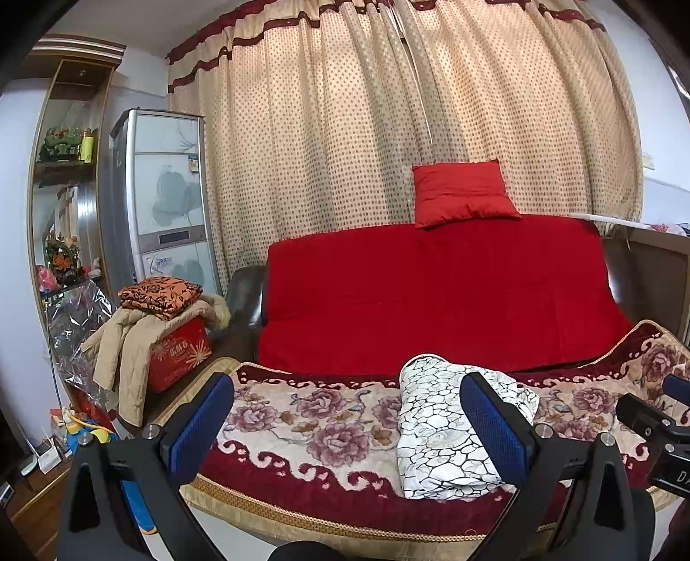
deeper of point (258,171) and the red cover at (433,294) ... point (258,171)
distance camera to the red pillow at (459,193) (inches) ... 37
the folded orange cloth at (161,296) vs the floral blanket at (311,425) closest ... floral blanket
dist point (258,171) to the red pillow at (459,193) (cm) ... 97
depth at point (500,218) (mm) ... 828
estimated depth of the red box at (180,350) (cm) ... 76
